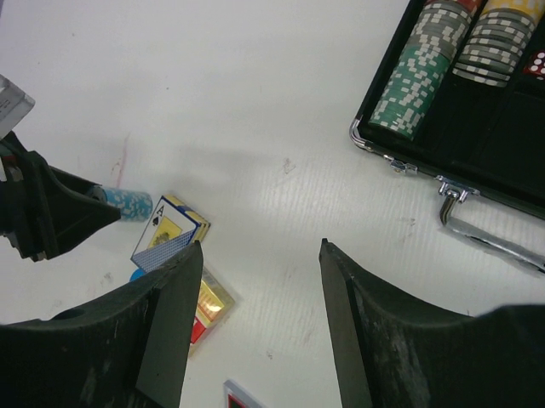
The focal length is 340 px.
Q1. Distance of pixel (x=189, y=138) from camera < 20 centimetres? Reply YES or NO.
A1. NO.

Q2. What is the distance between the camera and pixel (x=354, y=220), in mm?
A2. 316 millimetres.

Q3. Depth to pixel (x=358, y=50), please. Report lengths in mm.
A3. 328 millimetres.

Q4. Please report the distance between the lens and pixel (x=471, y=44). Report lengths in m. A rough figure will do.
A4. 0.25 metres.

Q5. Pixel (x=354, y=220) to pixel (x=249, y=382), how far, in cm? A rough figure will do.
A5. 20 centimetres.

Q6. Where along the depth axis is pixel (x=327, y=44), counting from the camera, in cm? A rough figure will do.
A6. 34 centimetres.

